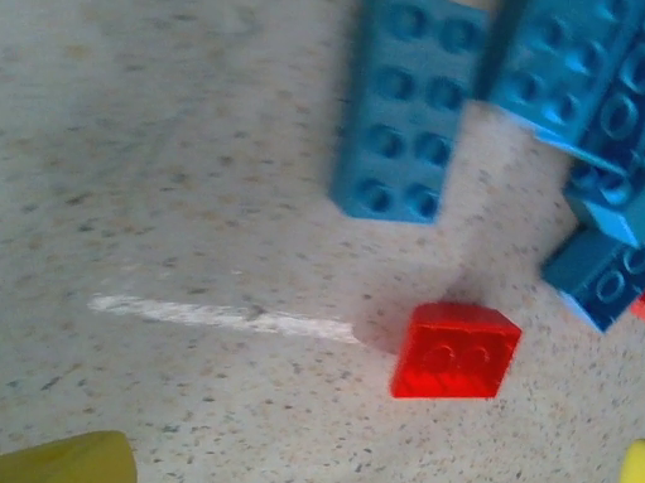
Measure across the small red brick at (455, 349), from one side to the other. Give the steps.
Real size ≈ 3.7 cm
Opposite edges: (455, 302), (455, 397)
Apparent size = 397 − 302 = 95 px
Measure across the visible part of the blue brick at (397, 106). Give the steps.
Real size ≈ 3.5 cm
Opposite edges: (346, 95), (459, 120)
Apparent size = √((459 − 346)² + (120 − 95)²) = 116 px
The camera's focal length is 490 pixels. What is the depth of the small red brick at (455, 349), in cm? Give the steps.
Depth = focal length × real size / apparent size = 490 × 3.7 / 95 = 19.1 cm
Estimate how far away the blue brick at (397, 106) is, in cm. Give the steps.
Depth = focal length × real size / apparent size = 490 × 3.5 / 116 = 14.8 cm
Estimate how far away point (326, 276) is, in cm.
17.6
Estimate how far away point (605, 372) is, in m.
0.257
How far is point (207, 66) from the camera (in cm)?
13.5
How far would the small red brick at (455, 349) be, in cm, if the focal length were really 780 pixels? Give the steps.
Depth = focal length × real size / apparent size = 780 × 3.7 / 95 = 30.4 cm
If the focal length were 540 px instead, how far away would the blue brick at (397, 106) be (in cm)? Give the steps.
Depth = focal length × real size / apparent size = 540 × 3.5 / 116 = 16.3 cm
